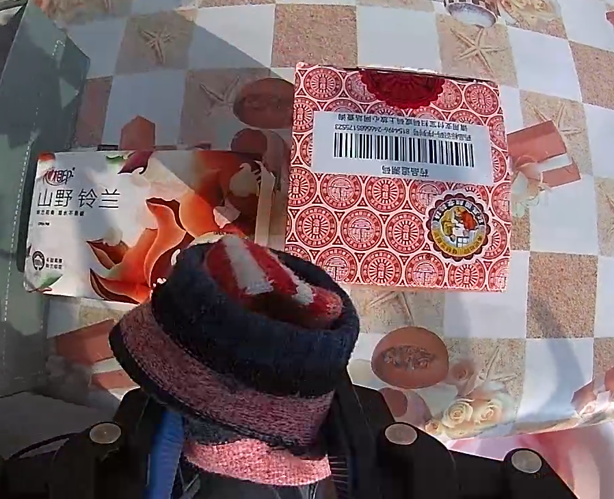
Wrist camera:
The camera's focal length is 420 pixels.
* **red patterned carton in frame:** true
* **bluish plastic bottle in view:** false
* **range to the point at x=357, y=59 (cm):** 30.0
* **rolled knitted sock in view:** true
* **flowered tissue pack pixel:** x=141, y=217
